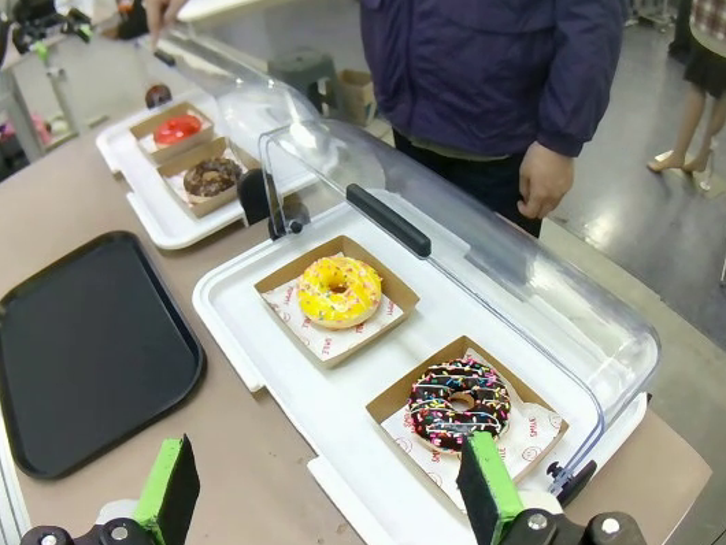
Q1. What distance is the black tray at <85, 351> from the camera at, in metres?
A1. The depth of the black tray at <85, 351> is 0.544 m.

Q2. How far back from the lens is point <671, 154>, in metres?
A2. The camera sees point <671, 154> at a depth of 2.009 m.

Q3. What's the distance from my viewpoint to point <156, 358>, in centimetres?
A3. The estimated depth of point <156, 358> from the camera is 53.2 cm.

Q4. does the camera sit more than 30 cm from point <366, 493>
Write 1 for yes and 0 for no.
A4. 1

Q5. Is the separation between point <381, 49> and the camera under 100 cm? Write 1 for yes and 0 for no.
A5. 1

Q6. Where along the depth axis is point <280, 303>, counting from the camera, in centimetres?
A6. Along the camera's viewing axis, point <280, 303> is 56.4 cm out.

